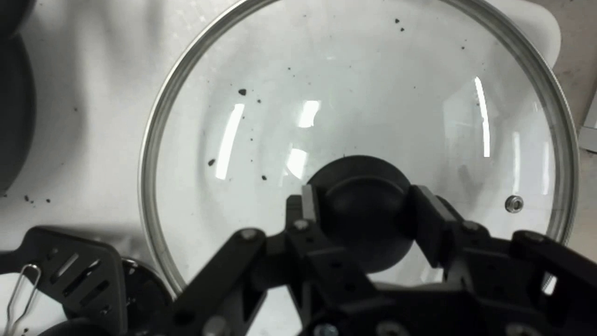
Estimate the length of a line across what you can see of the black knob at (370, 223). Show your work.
Real span ≈ 5.6 cm
Opposite edges: (351, 156), (383, 270)
Apparent span = sqrt((383 - 351)^2 + (270 - 156)^2) = 118 px
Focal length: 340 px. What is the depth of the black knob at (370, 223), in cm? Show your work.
Distance from the camera = focal length * real span / apparent span = 340 * 5.6 / 118 = 16.1 cm
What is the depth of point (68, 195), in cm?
28.3
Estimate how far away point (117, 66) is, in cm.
25.6
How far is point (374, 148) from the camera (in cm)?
28.5
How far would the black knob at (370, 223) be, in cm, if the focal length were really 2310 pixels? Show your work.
Distance from the camera = focal length * real span / apparent span = 2310 * 5.6 / 118 = 109.6 cm
